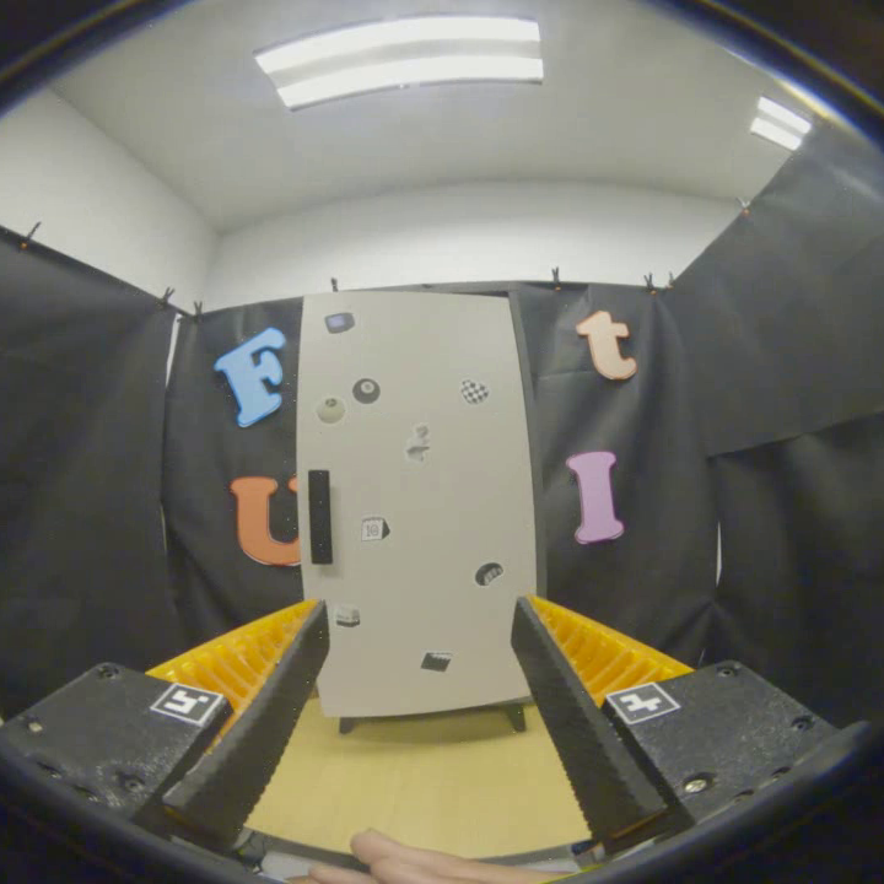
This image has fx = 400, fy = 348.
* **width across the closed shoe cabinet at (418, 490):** 38 centimeters
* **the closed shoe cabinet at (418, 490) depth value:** 63 centimeters
